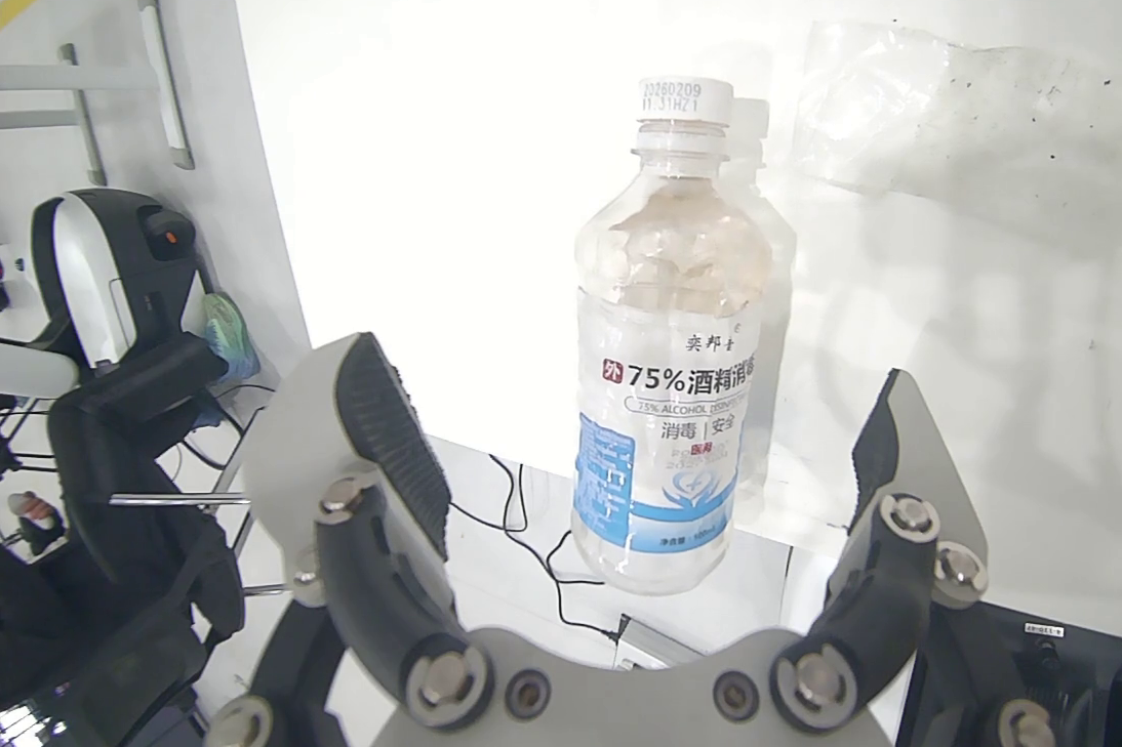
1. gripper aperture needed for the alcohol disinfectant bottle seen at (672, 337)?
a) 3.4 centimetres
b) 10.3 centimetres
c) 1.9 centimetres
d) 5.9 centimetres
d
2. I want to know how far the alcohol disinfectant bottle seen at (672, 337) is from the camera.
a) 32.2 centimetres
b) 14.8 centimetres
b
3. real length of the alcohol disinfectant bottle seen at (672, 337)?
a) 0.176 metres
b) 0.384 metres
a
